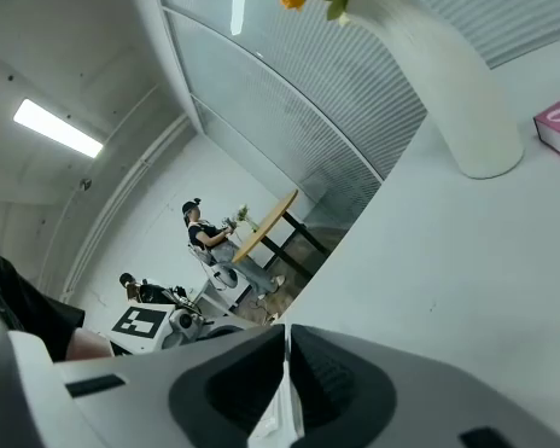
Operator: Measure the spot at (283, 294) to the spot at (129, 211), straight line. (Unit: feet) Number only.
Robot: 10.5
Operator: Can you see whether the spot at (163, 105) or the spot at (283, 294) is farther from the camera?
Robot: spot at (163, 105)
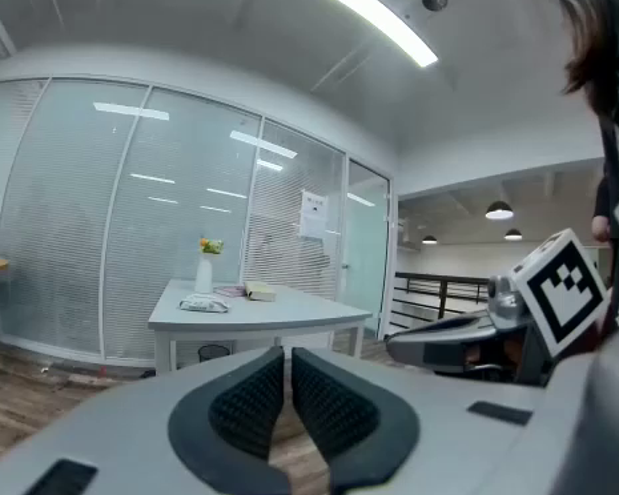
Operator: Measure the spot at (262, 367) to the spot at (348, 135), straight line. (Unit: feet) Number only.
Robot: 9.5
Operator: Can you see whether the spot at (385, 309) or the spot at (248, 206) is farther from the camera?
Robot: spot at (385, 309)
